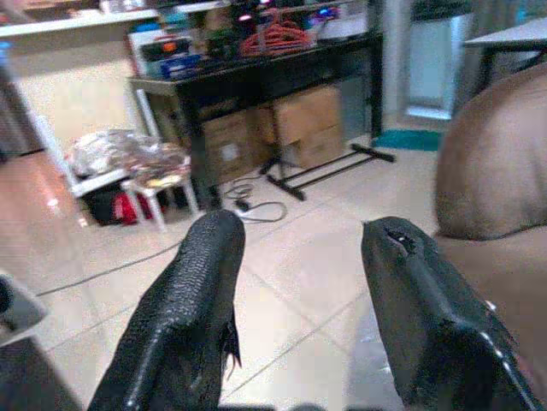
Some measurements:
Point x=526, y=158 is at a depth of 74.7cm.
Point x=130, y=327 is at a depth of 6.5cm.
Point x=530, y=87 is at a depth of 77.2cm.
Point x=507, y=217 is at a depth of 76.9cm.
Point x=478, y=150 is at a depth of 73.3cm.
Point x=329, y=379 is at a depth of 94.3cm.
